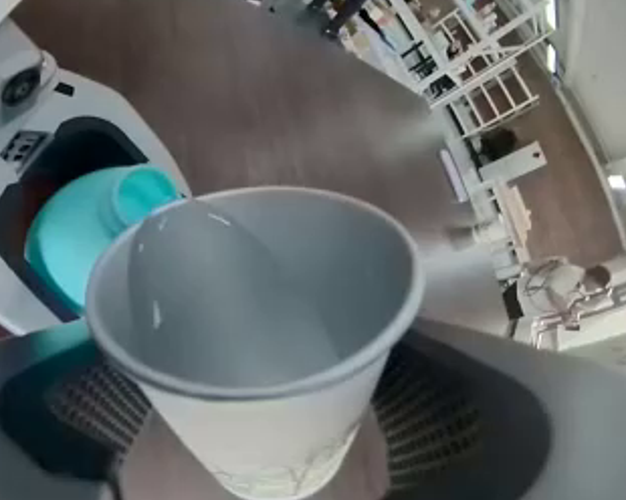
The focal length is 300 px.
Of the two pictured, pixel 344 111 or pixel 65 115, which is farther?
pixel 344 111

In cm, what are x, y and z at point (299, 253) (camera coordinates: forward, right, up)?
(10.5, -0.4, -0.1)

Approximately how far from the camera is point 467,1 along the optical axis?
2025 millimetres

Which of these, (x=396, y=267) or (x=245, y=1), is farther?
(x=245, y=1)

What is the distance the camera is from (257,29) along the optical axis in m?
0.39

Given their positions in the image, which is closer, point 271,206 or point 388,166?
point 271,206

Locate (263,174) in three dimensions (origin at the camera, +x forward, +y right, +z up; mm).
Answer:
(329, -55, 84)

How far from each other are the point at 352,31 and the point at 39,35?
3.78 m

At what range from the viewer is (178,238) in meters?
0.09

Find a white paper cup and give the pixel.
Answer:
[255, 327]

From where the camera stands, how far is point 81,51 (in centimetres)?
19.0

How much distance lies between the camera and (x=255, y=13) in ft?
1.31

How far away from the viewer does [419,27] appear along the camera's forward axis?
7.273 feet

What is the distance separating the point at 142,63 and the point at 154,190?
245 mm

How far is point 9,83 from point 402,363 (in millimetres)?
150

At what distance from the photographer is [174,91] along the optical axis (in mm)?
262

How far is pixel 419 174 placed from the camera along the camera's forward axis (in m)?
0.68

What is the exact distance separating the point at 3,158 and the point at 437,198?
77.7cm
